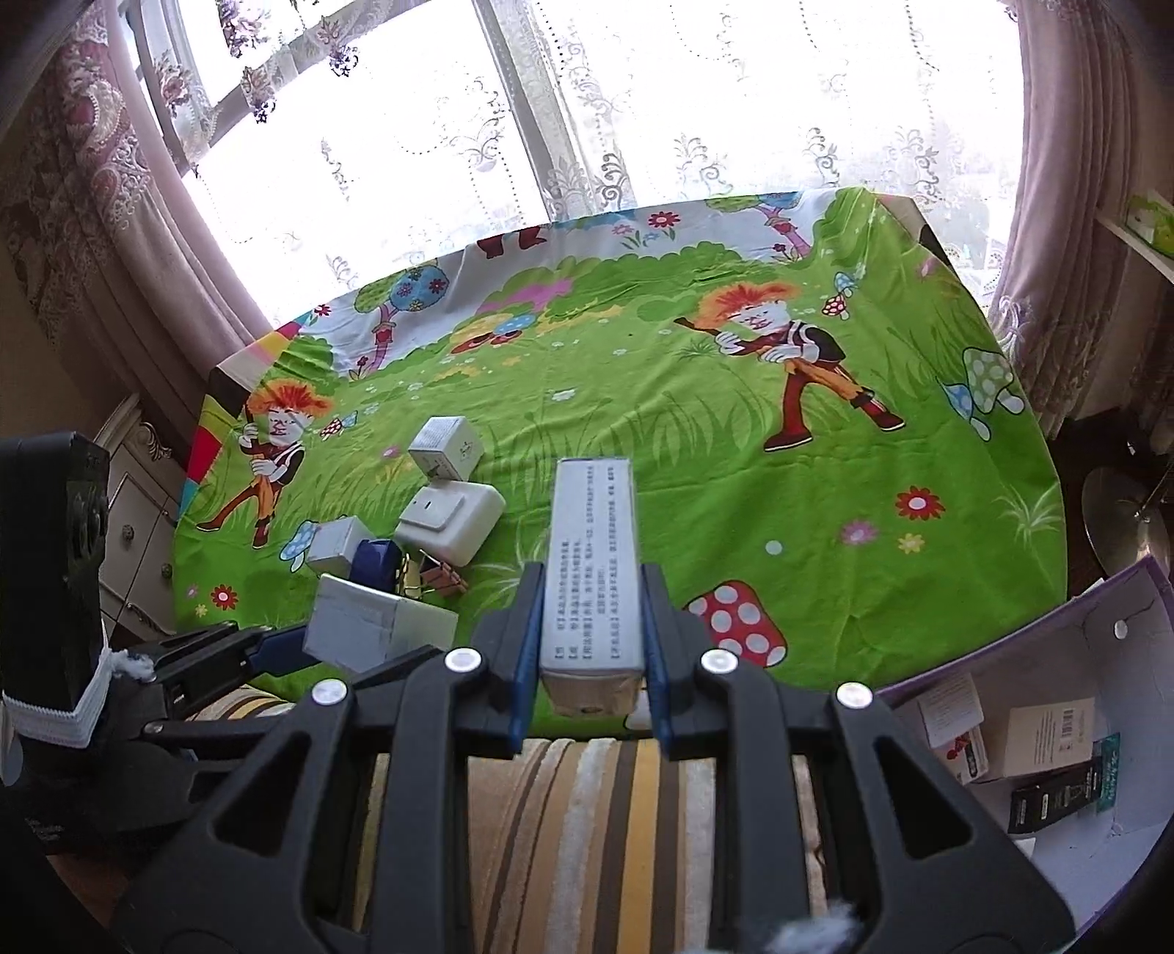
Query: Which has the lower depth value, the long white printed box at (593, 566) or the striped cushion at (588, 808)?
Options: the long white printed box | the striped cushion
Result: the long white printed box
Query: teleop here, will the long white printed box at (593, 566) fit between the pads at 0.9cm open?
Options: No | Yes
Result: No
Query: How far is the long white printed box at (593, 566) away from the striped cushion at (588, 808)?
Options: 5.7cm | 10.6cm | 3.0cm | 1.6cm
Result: 10.6cm
